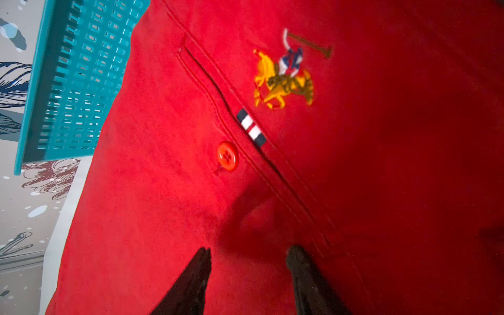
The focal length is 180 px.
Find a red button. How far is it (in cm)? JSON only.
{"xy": [226, 150], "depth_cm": 10.2}
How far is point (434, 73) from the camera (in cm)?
6.3
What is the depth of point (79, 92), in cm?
21.2
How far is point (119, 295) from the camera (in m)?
0.161
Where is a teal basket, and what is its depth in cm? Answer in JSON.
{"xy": [86, 29], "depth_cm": 18.0}
